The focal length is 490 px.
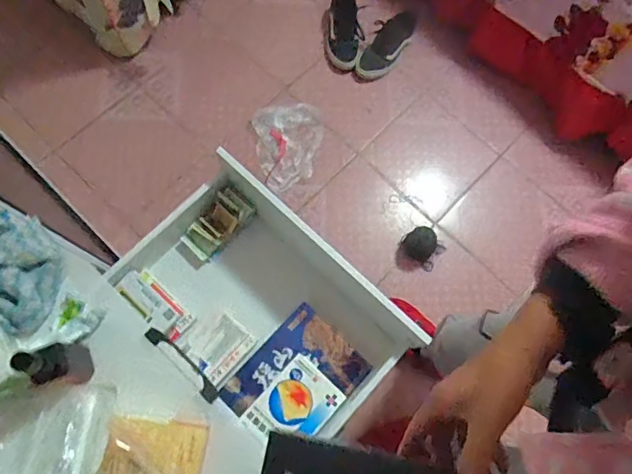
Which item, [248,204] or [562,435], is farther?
[248,204]

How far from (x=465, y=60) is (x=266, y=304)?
1.042 meters

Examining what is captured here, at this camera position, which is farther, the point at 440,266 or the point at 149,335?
the point at 440,266

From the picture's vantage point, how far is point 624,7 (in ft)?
3.773

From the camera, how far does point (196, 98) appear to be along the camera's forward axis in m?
1.528

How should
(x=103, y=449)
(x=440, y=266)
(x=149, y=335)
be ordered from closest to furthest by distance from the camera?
(x=103, y=449) → (x=149, y=335) → (x=440, y=266)

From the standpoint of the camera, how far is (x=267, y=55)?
5.109ft

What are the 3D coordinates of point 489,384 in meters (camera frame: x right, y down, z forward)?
(0.127, 0.109, 0.360)

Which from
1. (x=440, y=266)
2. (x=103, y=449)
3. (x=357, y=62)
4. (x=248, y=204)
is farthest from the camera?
(x=357, y=62)

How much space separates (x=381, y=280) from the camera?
1.330 meters

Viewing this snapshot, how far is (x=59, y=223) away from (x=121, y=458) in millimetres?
882

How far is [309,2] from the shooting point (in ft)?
5.276

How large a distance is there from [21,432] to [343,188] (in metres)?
1.101

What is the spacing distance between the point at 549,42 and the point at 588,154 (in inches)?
13.42

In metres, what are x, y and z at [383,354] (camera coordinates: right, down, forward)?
(0.124, 0.216, 0.899)

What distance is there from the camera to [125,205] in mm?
1346

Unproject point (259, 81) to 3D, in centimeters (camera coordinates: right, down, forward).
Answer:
(-17.9, -49.2, 154.7)

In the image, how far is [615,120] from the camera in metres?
1.343

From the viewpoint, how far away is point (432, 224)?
1402mm

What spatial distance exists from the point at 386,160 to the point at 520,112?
42.9cm

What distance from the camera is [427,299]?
1328 mm

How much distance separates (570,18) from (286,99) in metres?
0.786

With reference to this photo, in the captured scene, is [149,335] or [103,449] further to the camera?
[149,335]
